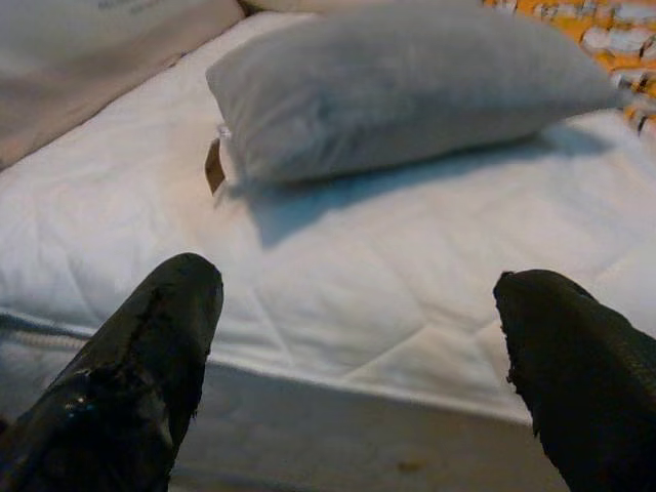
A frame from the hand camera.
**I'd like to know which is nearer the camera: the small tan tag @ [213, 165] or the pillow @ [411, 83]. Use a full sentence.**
When the small tan tag @ [213, 165] and the pillow @ [411, 83] are compared by distance to the camera, the closer is the pillow.

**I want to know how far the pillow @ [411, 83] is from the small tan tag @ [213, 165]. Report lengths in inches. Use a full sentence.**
Measured point to point, the pillow @ [411, 83] and the small tan tag @ [213, 165] are 8 in apart.

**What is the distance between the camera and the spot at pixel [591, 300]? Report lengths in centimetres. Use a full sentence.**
The spot at pixel [591, 300] has a depth from the camera of 8 cm.

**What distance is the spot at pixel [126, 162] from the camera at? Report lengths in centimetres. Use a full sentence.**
The spot at pixel [126, 162] appears at a camera distance of 49 cm.

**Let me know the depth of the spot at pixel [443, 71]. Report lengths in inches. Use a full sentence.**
The estimated depth of the spot at pixel [443, 71] from the camera is 14 in.

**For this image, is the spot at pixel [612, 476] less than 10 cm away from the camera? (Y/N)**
Y

